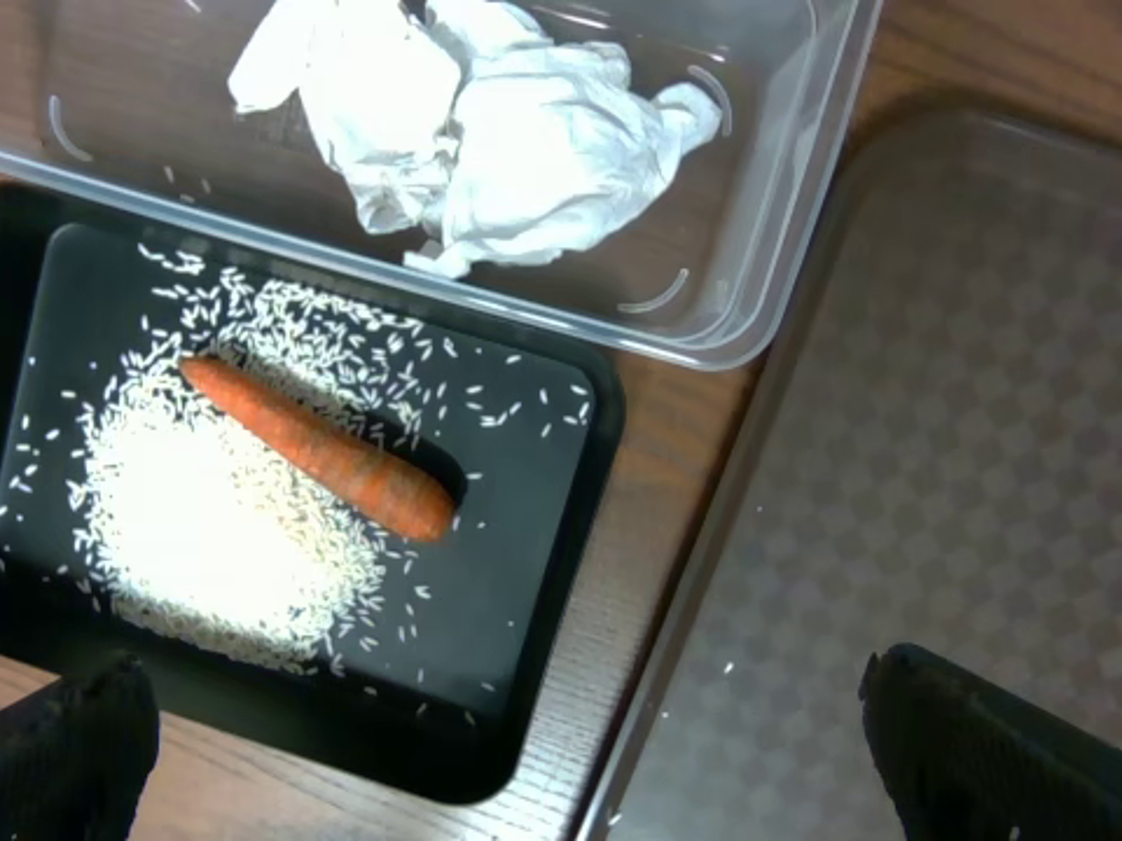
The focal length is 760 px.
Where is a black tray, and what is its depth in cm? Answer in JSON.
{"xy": [47, 276], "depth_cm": 33.3}
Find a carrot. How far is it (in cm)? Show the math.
Location: (375, 482)
Edge pixels: (180, 365), (446, 525)
Size in pixels = sqrt((446 - 180)^2 + (525 - 365)^2) = 310 px
Physical size: about 13.1 cm
Distance = focal length * physical size / size in pixels = 760 * 13.1 / 310 = 32.1 cm
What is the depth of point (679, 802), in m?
0.326
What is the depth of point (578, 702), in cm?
33.0
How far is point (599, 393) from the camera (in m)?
0.315
